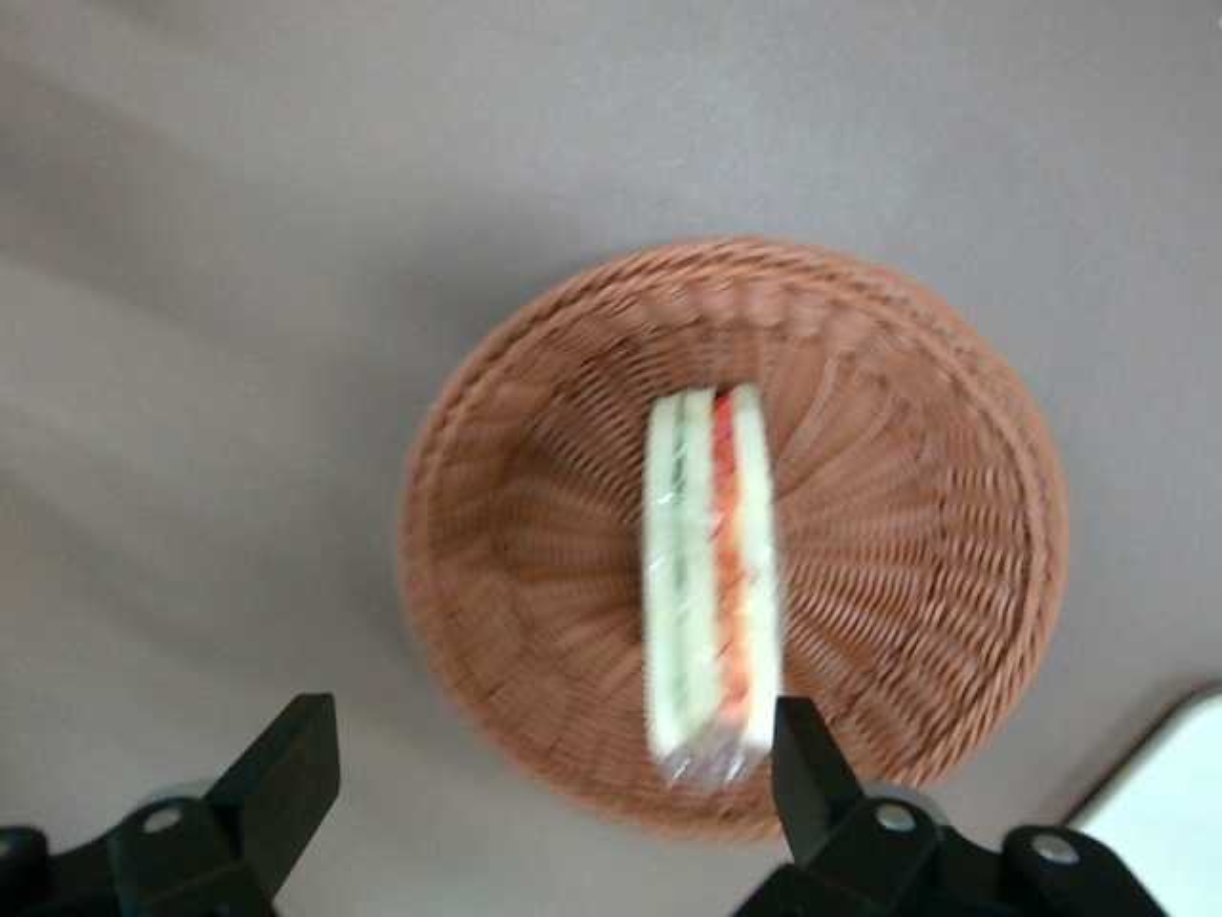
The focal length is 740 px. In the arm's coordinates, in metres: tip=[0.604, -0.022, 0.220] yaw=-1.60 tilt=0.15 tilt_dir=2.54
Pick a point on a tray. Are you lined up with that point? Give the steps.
Tray: at (1169, 793)
Spot straight below the gripper: (622, 456)
Error right in the image ≈ 0.300 m
Error up in the image ≈ -0.194 m
Image right, in the arm's axes = (cos(yaw), sin(yaw)) = (cos(-1.60), sin(-1.60)) = (-0.029, -1.000)
Image up, in the arm's axes = (-sin(yaw), cos(yaw)) = (1.000, -0.029)
Move = error right * image right + error up * image up = 0.300 * (-0.029, -1.000) + (-0.194) * (1.000, -0.029) = (-0.203, -0.294) m
New position = tip + move = (0.604, -0.022) + (-0.203, -0.294) = (0.401, -0.316) m
Distance to move = sqrt((-0.203)^2 + (-0.294)^2) = 0.357 m
Lined up (within 0.02 m)? 0.357 >= 0.02, so no
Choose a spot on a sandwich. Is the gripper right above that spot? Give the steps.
Sandwich: at (713, 574)
Spot straight below the gripper: (622, 456)
Error right in the image ≈ 0.041 m
Error up in the image ≈ -0.026 m
Image right, in the arm's axes = (cos(yaw), sin(yaw)) = (cos(-1.60), sin(-1.60)) = (-0.029, -1.000)
Image up, in the arm's axes = (-sin(yaw), cos(yaw)) = (1.000, -0.029)
Move = error right * image right + error up * image up = 0.041 * (-0.029, -1.000) + (-0.026) * (1.000, -0.029) = (-0.027, -0.040) m
New position = tip + move = (0.604, -0.022) + (-0.027, -0.040) = (0.577, -0.062) m
Distance to move = sqrt((-0.027)^2 + (-0.040)^2) = 0.048 m
Lined up (within 0.02 m)? 0.048 >= 0.02, so no
